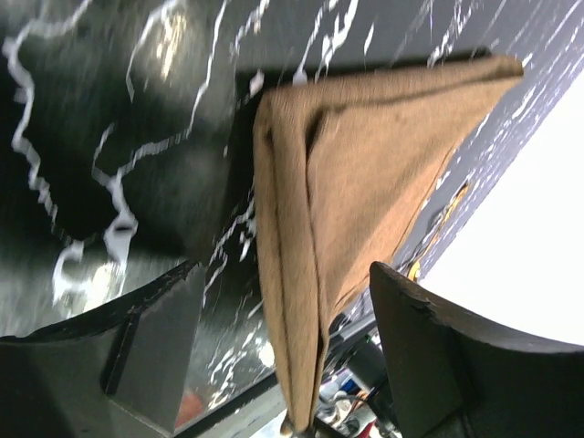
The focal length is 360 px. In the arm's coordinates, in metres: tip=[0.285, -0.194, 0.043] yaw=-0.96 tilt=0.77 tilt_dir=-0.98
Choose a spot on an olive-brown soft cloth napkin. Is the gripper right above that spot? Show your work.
Olive-brown soft cloth napkin: pixel (353, 150)
Where the gripper would land: (261, 243)
Offset right in the picture ≈ 0.058 m
Offset up in the picture ≈ 0.020 m
Picture right, in the arm's axes = (cos(yaw), sin(yaw)) = (cos(-0.96), sin(-0.96)) = (0.574, -0.819)
Picture up, in the arm's axes = (-sin(yaw), cos(yaw)) = (0.819, 0.574)
Move = offset right × picture right + offset up × picture up = 0.058 × (0.574, -0.819) + 0.020 × (0.819, 0.574) = (0.050, -0.036) m
Goal = tip + move = (0.285, -0.194) + (0.050, -0.036) = (0.335, -0.230) m
Length of the move = √(0.050² + (-0.036)²) = 0.062 m
Lined up (within 0.02 m)? 0.062 ≥ 0.02, so no
